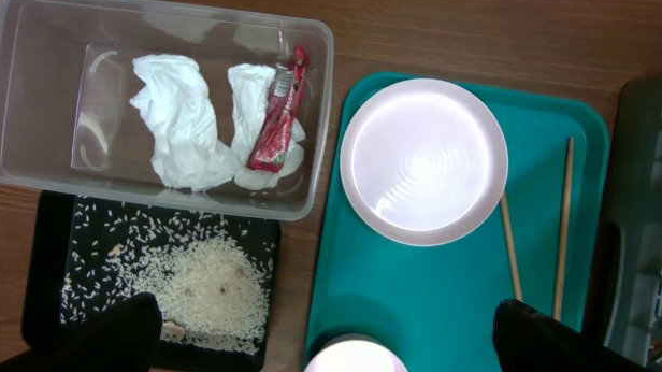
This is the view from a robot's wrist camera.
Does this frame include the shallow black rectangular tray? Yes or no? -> Yes.
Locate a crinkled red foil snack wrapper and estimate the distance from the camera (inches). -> (x=276, y=123), 14.4 in
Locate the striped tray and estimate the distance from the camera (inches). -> The camera can't see the striped tray from here.
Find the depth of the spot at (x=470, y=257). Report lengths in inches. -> 15.8 in.
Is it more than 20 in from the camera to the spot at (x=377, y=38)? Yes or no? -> No.
